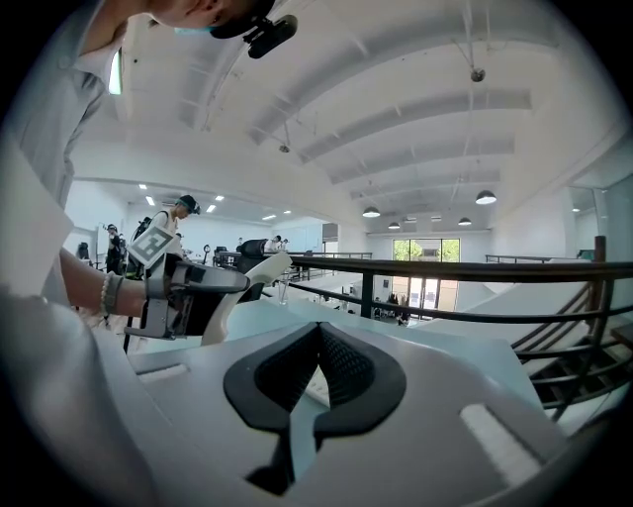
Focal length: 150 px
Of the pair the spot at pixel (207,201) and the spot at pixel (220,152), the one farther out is the spot at pixel (207,201).
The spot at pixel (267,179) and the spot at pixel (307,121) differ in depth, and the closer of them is the spot at pixel (307,121).
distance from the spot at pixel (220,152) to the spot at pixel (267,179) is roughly 137 cm
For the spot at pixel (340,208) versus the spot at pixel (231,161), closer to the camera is the spot at pixel (231,161).
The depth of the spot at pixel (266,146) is 329 cm.
